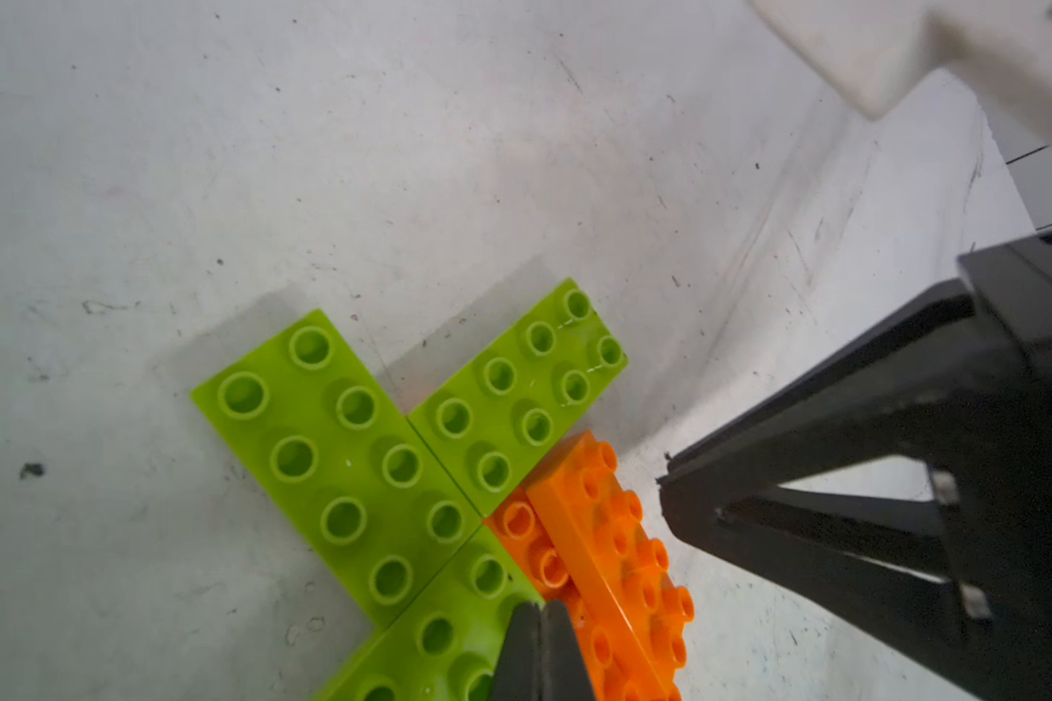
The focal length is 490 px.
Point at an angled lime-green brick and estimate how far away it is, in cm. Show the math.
Location: (297, 405)
Opposite edges: (254, 351), (431, 576)
Apparent size = √((431 − 254)² + (576 − 351)²) = 286 px
True size ≈ 5.9 cm
Distance from the camera = focal length × true size ÷ apparent size = 490 × 5.9 ÷ 286 = 10.1 cm
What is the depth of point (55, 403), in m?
0.102
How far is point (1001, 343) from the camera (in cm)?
8.0
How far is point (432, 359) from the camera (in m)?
0.141
